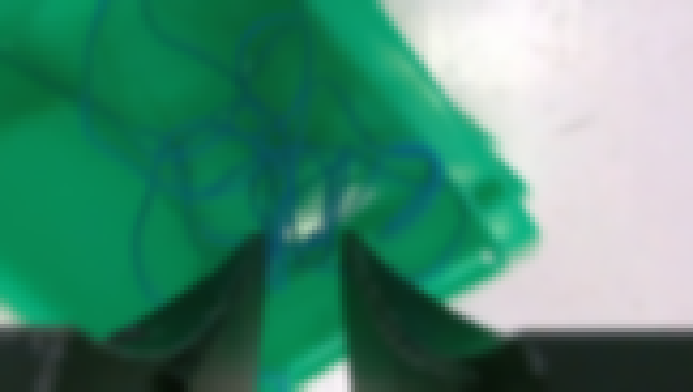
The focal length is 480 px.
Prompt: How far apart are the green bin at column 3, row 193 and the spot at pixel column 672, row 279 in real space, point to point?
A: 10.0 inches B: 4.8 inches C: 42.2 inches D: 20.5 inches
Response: A

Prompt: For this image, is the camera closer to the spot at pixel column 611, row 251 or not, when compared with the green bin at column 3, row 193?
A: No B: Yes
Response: A

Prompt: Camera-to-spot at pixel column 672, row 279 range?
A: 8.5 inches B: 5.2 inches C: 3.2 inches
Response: A

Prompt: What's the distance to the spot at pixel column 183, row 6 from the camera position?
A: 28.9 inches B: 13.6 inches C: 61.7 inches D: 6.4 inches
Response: D

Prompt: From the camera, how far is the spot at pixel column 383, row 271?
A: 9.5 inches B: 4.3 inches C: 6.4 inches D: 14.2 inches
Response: B

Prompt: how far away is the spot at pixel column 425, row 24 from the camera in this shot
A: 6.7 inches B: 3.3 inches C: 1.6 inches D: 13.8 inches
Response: A

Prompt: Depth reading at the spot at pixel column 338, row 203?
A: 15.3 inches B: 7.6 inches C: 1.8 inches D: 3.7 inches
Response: B

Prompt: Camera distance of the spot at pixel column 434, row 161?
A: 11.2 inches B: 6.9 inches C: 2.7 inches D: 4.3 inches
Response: D

